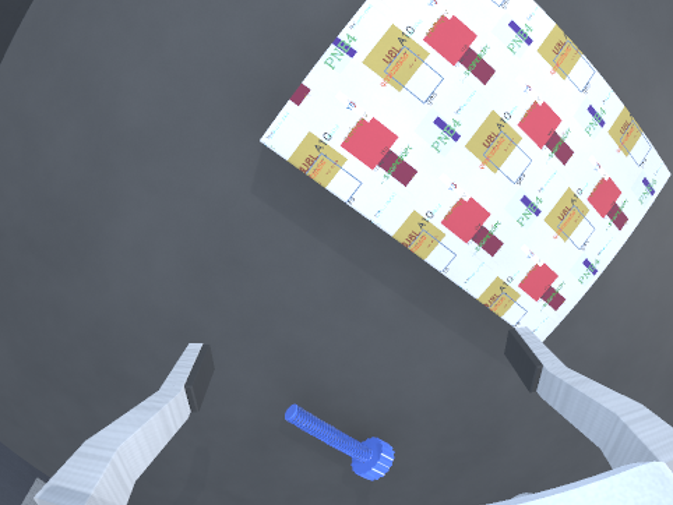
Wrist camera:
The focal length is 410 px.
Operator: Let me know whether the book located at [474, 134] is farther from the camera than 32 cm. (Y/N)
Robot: N
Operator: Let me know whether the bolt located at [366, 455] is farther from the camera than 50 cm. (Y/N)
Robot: N
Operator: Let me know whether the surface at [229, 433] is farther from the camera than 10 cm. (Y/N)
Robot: Y
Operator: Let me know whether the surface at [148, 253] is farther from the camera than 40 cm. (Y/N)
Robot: N
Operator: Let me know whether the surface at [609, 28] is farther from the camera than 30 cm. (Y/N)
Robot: N
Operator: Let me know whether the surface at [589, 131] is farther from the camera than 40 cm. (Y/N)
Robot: N
